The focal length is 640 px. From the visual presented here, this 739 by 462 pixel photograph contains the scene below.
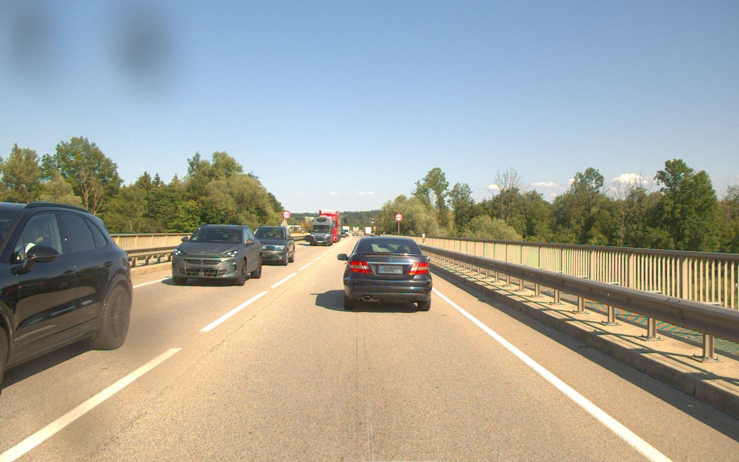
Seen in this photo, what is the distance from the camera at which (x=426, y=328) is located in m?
10.3

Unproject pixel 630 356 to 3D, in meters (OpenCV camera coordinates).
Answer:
(3.15, 1.44, 7.67)

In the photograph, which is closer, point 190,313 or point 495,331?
point 495,331

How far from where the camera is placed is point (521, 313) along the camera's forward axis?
12621mm

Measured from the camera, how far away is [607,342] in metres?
8.37

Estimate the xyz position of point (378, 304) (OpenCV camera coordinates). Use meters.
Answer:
(0.15, 1.23, 11.14)

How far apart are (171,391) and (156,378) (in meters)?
0.54

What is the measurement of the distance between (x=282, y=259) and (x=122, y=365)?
19802 millimetres

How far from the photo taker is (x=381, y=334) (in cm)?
965

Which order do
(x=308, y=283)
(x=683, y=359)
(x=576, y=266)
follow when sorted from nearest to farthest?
(x=683, y=359)
(x=576, y=266)
(x=308, y=283)

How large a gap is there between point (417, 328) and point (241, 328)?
2.82 meters

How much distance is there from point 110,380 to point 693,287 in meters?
8.10

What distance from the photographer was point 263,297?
48.7ft

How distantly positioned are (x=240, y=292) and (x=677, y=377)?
11.2 meters

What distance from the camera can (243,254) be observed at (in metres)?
17.2

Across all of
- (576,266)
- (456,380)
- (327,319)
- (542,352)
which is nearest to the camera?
(456,380)

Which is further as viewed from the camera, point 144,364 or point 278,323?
point 278,323

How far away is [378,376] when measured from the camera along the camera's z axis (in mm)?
6938

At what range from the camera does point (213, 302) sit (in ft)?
44.1

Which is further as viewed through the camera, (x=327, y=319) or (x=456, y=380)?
(x=327, y=319)

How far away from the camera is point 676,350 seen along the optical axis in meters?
7.64

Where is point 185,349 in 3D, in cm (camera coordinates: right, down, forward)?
(-236, 144, 817)

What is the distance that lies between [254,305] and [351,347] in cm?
513
